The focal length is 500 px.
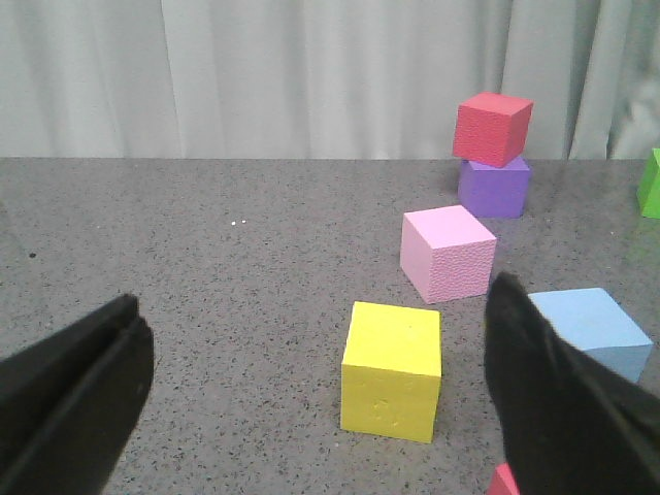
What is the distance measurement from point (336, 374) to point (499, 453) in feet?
0.399

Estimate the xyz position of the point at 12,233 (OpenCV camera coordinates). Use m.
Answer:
(-0.347, 0.010, 0.557)

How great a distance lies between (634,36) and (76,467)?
0.768 m

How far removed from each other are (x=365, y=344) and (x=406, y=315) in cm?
4.1

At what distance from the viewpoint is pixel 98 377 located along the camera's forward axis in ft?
0.258

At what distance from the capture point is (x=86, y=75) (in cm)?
67.8

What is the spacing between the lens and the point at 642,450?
6.4 cm

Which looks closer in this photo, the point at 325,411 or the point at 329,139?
the point at 325,411

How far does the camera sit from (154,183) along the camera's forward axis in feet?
2.171

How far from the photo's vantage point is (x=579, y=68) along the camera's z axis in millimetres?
657

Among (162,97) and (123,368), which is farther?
(162,97)

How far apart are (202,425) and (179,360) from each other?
2.62 inches

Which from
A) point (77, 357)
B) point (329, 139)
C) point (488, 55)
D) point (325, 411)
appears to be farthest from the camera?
point (329, 139)

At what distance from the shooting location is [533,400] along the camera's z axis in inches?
3.42

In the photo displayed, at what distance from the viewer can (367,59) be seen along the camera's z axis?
659 millimetres

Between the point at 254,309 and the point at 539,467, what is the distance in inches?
14.82

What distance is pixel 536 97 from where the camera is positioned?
2.203 ft

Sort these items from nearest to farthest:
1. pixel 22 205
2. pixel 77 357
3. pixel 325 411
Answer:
1. pixel 77 357
2. pixel 325 411
3. pixel 22 205

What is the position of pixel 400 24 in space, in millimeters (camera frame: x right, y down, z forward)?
(87, -250, 635)

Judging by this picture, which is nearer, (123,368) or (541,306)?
(123,368)

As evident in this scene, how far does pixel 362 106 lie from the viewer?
2.269ft

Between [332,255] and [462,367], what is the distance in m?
0.181

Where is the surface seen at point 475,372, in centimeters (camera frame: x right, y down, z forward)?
(10.9, 11.1, 38.2)
